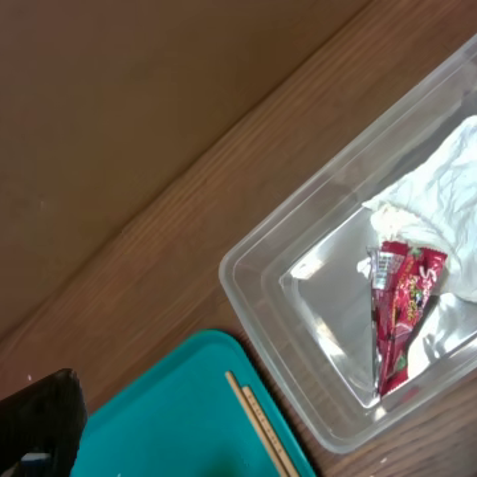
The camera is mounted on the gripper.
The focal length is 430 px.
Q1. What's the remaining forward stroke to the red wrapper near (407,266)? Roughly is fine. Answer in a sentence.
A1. In the gripper's forward direction, the gap from the tips to the red wrapper near (407,266) measures 25 centimetres.

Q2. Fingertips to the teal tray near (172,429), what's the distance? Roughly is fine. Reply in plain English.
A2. Distance from the fingertips to the teal tray near (172,429): 45 centimetres.

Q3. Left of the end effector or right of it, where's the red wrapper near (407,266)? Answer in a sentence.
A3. The red wrapper near (407,266) lies to the gripper's right.

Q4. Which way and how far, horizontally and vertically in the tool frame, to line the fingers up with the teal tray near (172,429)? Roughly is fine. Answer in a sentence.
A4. The in-plane displacement from the gripper axis to the teal tray near (172,429) amounts to 13 centimetres left and 33 centimetres down.

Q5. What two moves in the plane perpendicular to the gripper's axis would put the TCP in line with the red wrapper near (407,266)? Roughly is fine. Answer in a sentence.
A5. To line the gripper up with the red wrapper near (407,266) in its own frame, it should move 10 centimetres right and 10 centimetres down.

